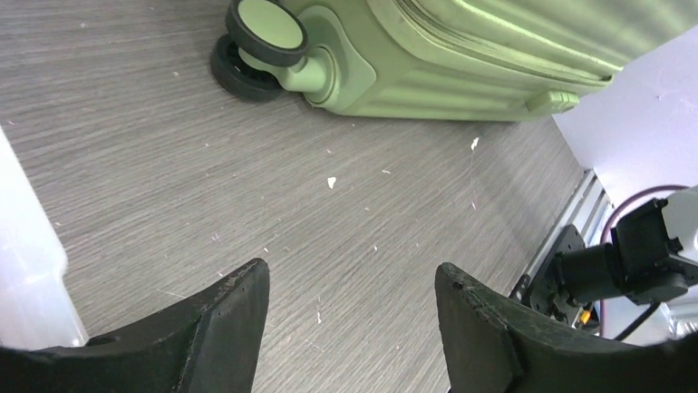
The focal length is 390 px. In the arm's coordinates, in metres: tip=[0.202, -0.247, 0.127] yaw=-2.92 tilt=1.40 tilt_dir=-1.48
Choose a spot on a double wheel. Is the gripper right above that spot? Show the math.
Double wheel: pixel (265, 29)
Spot straight below the gripper: (239, 322)
Gap right in the image ~ -0.032 m, after correcting for the viewing angle (in raw pixels, the point is right of the landing spot)
Gap up in the image ~ 0.171 m
Image right, in the arm's axes = (cos(yaw), sin(yaw)) = (cos(-2.92), sin(-2.92)) = (-0.976, -0.220)
Image up, in the arm's axes = (-sin(yaw), cos(yaw)) = (0.220, -0.976)
Move = gap right * image right + gap up * image up = -0.032 * (-0.976, -0.220) + 0.171 * (0.220, -0.976) = (0.069, -0.160) m
New position = tip + move = (0.202, -0.247) + (0.069, -0.160) = (0.271, -0.407) m
Distance to move = sqrt(0.069**2 + (-0.160)**2) = 0.174 m
Lined up (within 0.02 m)? 0.174 >= 0.02, so no
